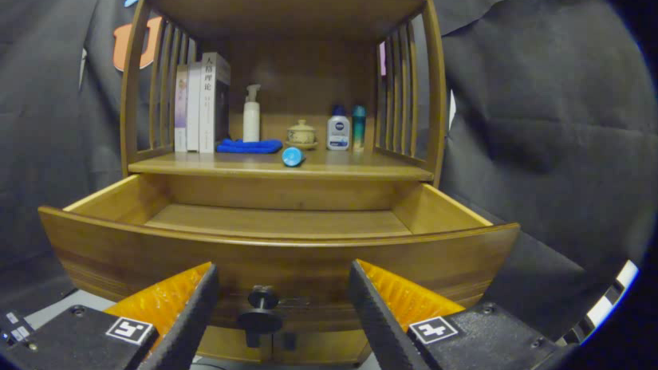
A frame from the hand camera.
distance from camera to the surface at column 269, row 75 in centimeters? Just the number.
65.5
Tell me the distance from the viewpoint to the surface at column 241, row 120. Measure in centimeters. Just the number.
68.0
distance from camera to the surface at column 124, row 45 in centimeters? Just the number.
71.6
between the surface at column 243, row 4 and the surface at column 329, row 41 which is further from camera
surface at column 329, row 41
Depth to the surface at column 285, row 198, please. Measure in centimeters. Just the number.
48.9
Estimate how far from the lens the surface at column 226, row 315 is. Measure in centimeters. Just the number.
15.5
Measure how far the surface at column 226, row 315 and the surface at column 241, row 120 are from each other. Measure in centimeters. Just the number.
64.2
